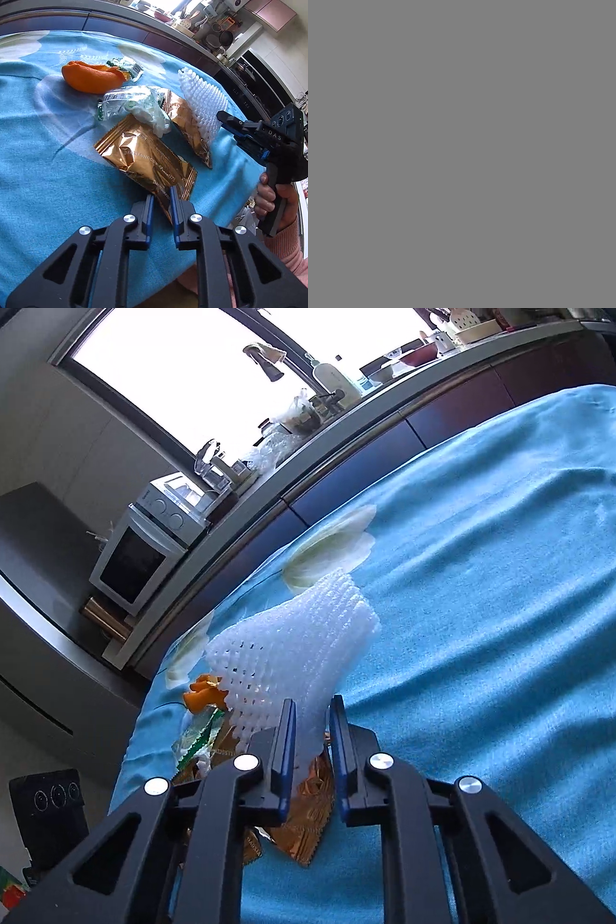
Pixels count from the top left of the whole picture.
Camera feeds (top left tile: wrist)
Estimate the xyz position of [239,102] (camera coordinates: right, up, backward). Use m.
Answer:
(0.868, 0.527, -1.249)

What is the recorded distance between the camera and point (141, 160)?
0.109 metres

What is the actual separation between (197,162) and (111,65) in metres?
0.175

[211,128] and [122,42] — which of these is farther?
[122,42]

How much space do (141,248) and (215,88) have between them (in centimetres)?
22.8

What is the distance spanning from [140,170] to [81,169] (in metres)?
0.048

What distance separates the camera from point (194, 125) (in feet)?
0.584

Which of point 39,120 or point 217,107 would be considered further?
point 217,107

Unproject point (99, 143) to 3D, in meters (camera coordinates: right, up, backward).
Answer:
(-0.042, 0.008, -0.105)

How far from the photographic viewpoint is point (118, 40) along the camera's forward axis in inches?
9.95

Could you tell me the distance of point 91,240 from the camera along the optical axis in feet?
0.204

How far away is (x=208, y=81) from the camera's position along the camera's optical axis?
46.0 cm

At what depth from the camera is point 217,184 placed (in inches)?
7.37

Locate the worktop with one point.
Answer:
[18,142]

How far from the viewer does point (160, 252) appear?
3.94 inches

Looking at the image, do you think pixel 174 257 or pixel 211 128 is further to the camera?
pixel 211 128

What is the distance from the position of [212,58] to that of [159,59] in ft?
3.829

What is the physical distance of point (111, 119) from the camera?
147 mm
